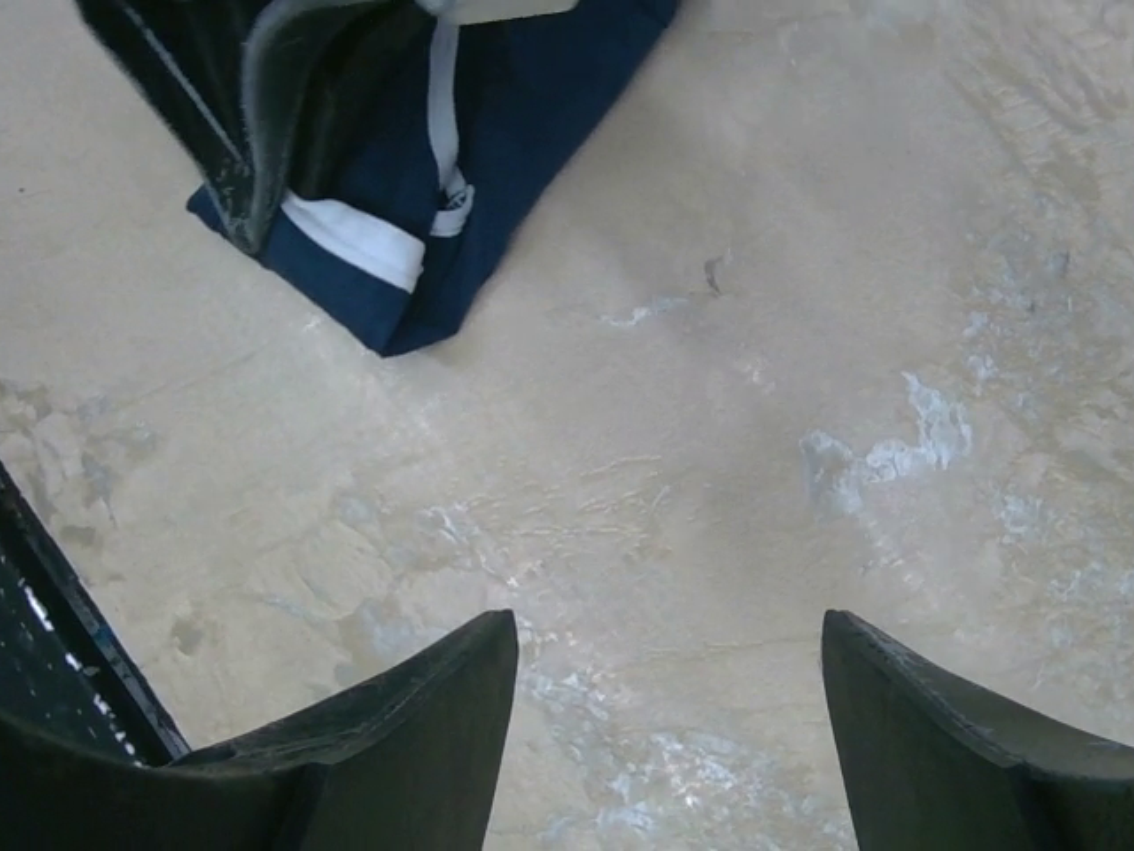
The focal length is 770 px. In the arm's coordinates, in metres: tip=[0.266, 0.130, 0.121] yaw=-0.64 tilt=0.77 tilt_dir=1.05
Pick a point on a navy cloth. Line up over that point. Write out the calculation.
Navy cloth: pixel (546, 66)
Going straight down, the gripper lands at: (704, 551)
Offset right in the image: about -0.054 m
Offset up in the image: about 0.166 m
Image right, in the arm's axes = (cos(yaw), sin(yaw)) = (cos(-0.64), sin(-0.64)) = (0.802, -0.597)
Image up, in the arm's axes = (-sin(yaw), cos(yaw)) = (0.597, 0.802)
Move = offset right * image right + offset up * image up = -0.054 * (0.802, -0.597) + 0.166 * (0.597, 0.802) = (0.056, 0.165) m
New position = tip + move = (0.266, 0.130) + (0.056, 0.165) = (0.322, 0.295) m
Distance to move = sqrt(0.056^2 + 0.165^2) = 0.174 m
Lined up to begin with (within 0.02 m)? 0.174 >= 0.02, so no
